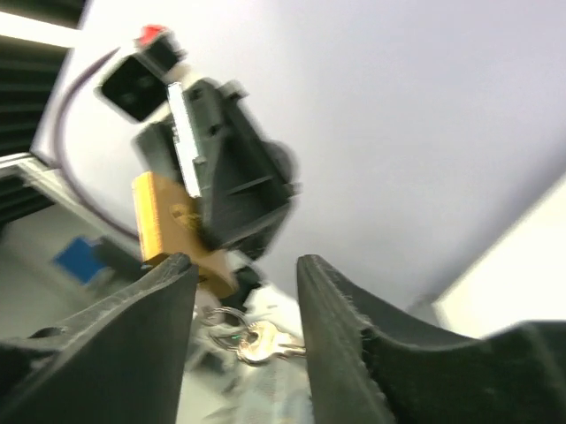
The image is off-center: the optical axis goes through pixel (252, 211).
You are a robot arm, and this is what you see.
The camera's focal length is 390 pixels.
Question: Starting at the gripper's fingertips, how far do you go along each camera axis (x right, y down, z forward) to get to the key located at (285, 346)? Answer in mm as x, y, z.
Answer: [49, 176, 400]

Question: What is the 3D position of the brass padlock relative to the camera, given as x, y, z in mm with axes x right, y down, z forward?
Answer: [-36, 3, 164]

